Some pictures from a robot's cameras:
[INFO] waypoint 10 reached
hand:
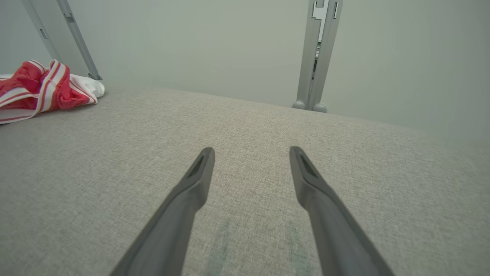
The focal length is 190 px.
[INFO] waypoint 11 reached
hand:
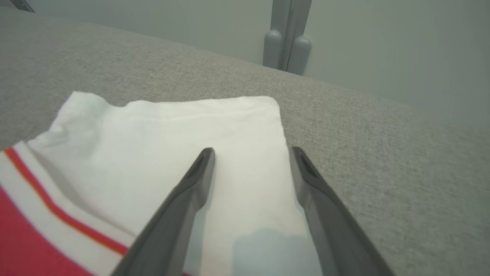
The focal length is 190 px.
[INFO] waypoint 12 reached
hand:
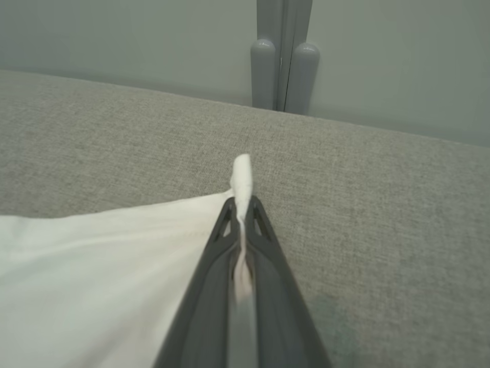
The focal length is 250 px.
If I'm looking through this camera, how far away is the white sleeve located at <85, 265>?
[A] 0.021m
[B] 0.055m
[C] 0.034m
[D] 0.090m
[D]
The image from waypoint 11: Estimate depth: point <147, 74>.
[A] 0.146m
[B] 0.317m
[A]
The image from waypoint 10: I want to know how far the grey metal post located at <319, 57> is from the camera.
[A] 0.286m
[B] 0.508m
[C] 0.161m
[B]
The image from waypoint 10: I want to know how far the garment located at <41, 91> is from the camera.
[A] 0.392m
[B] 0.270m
[B]
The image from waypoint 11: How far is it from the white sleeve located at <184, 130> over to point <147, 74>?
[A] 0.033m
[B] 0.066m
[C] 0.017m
[B]
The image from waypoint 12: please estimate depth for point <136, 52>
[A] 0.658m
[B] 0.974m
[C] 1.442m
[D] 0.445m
[D]
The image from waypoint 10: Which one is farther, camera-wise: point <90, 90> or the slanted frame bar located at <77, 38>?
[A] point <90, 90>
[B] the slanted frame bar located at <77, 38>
[B]
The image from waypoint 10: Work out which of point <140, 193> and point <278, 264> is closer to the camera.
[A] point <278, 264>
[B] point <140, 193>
[A]
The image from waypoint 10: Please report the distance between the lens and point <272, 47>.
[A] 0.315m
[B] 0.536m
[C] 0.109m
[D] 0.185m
[B]
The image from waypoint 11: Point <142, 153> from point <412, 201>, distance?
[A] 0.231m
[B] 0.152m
[B]
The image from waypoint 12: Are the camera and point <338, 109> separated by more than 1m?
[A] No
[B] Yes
[A]
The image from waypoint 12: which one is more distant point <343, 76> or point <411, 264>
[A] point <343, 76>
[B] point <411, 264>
[A]
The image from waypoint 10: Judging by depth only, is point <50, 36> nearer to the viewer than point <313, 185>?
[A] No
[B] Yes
[A]
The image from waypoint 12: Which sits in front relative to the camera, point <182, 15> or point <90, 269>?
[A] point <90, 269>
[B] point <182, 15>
[A]
